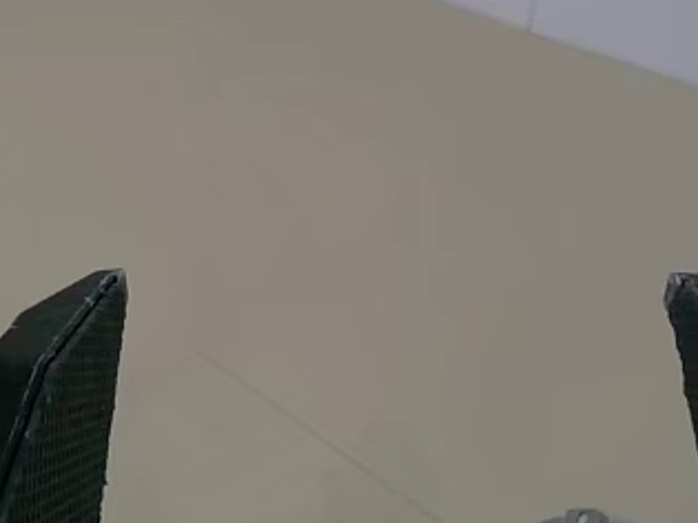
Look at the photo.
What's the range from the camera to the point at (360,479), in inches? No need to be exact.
approx. 11 inches
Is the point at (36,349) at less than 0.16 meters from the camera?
yes
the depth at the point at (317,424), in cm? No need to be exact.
approx. 31 centimeters
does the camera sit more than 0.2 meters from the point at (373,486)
yes
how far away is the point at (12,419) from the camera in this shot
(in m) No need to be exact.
approx. 0.07 meters
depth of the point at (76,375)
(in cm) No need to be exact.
approx. 8 centimeters
